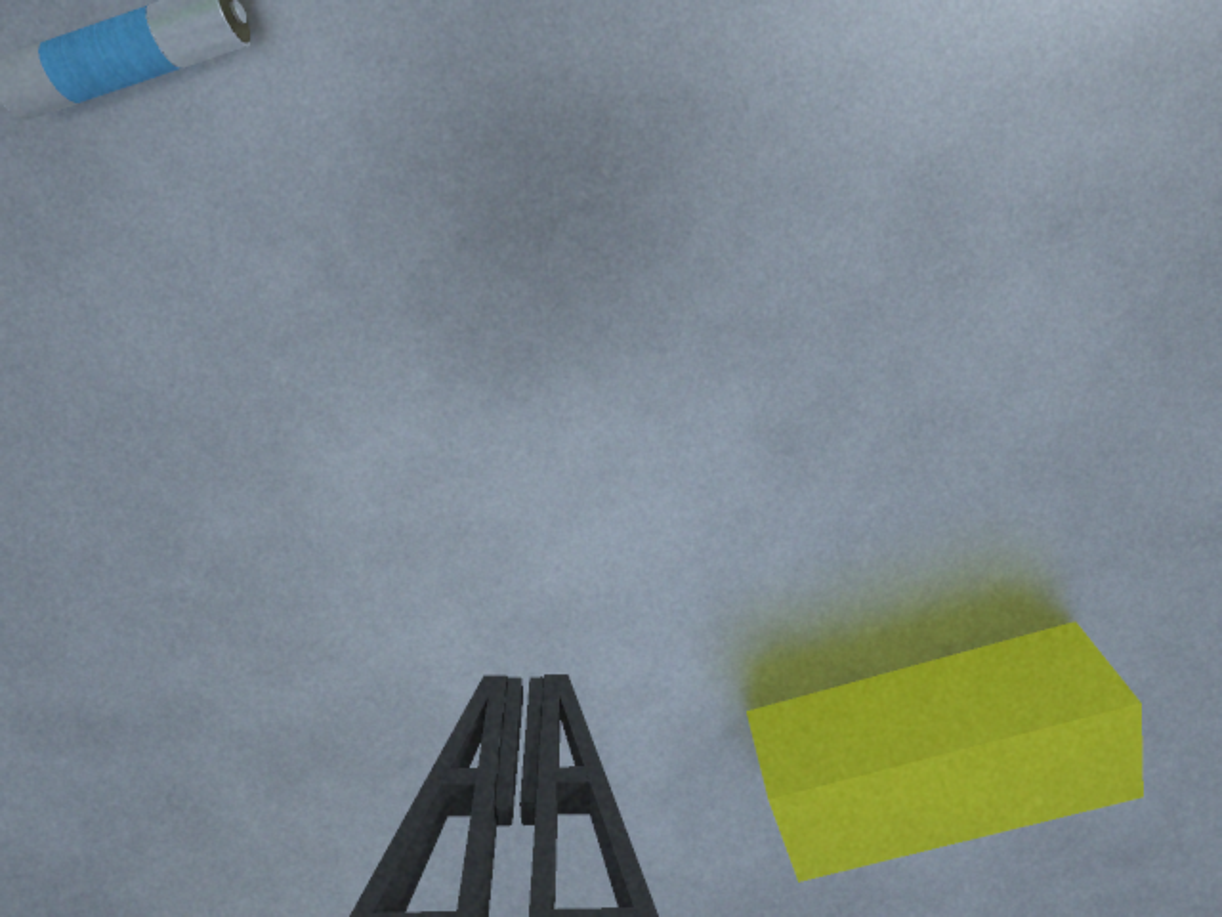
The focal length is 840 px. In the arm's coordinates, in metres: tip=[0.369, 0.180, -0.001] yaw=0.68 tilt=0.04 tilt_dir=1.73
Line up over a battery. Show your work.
Battery: pixel (119, 54)
Where the gripper would land: (540, 434)
Error right in the picture: about -0.068 m
Error up in the picture: about 0.081 m
Picture right, in the arm's axes = (cos(yaw), sin(yaw)) = (cos(0.68), sin(0.68)) = (0.778, 0.629)
Picture up, in the arm's axes = (-sin(yaw), cos(yaw)) = (-0.629, 0.778)
Move = error right * picture right + error up * picture up = -0.068 * (0.778, 0.629) + 0.081 * (-0.629, 0.778) = (-0.104, 0.020) m
New position = tip + move = (0.369, 0.180) + (-0.104, 0.020) = (0.265, 0.200) m
Distance to move = sqrt((-0.104)^2 + 0.020^2) = 0.106 m
Lined up already (within 0.02 m)? 0.106 >= 0.02, so no
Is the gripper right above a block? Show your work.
Block: pixel (949, 751)
Where the gripper would land: (540, 434)
Error right in the picture: about 0.101 m
Error up in the picture: about -0.077 m
Picture right, in the arm's axes = (cos(yaw), sin(yaw)) = (cos(0.68), sin(0.68)) = (0.778, 0.629)
Picture up, in the arm's axes = (-sin(yaw), cos(yaw)) = (-0.629, 0.778)
Move = error right * picture right + error up * picture up = 0.101 * (0.778, 0.629) + (-0.077) * (-0.629, 0.778) = (0.127, 0.004) m
New position = tip + move = (0.369, 0.180) + (0.127, 0.004) = (0.496, 0.184) m
Distance to move = sqrt(0.127^2 + 0.004^2) = 0.127 m
Lined up (within 0.02 m)? 0.127 >= 0.02, so no
